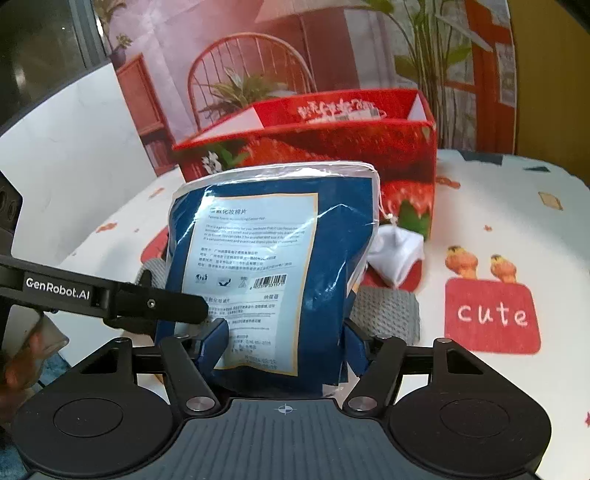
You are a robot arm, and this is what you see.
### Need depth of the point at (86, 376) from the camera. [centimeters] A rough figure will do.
Estimated at 6 cm.

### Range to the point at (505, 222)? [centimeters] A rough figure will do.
It's 26 cm away.

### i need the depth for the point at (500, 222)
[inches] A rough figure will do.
10 in or so.

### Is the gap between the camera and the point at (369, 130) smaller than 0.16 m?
No

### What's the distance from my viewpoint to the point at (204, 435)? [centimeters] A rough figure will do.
Looks like 5 cm.

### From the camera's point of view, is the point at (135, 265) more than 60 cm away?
No

